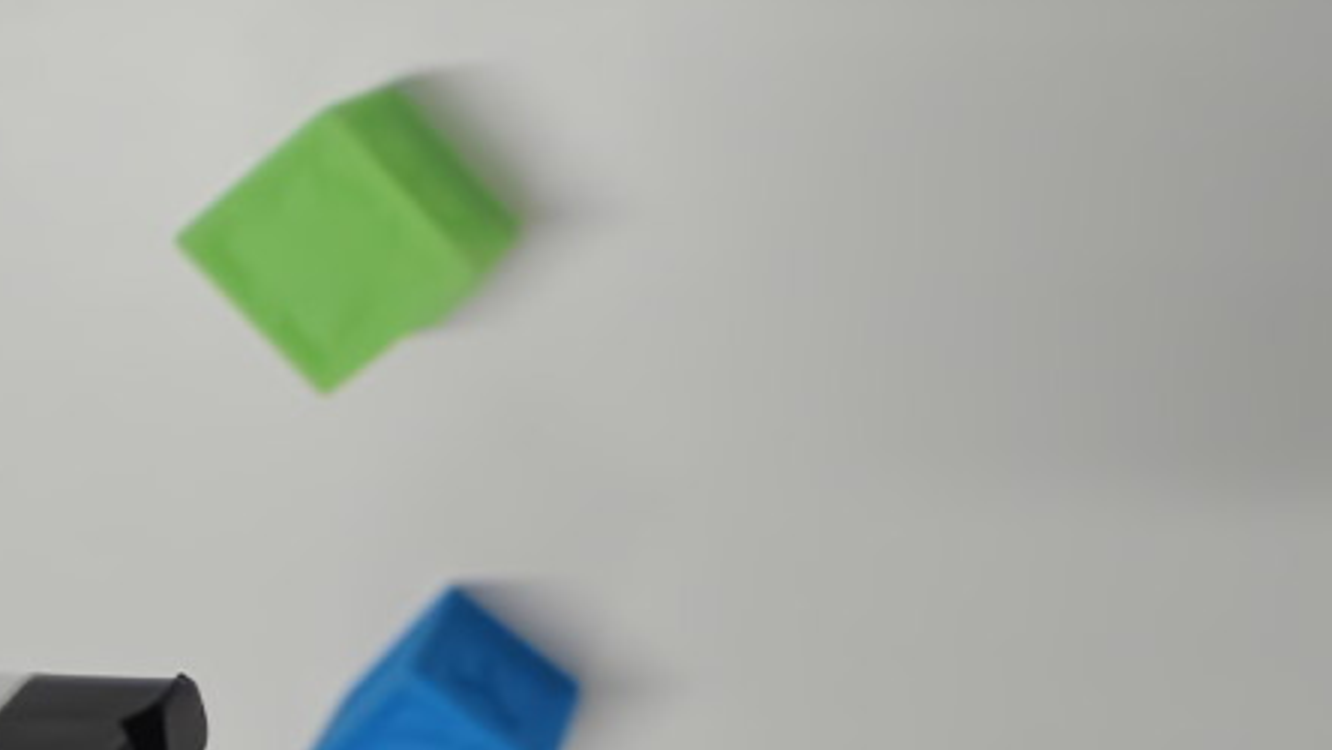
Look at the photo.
Based on the photo, is the green cube at (x=361, y=229) too wide to grip with fingers that open to 5 in? Format: JSON -> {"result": false}
To be horizontally centred in the wrist-camera photo, does the green cube at (x=361, y=229) need to move right or left? Format: JSON -> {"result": "right"}
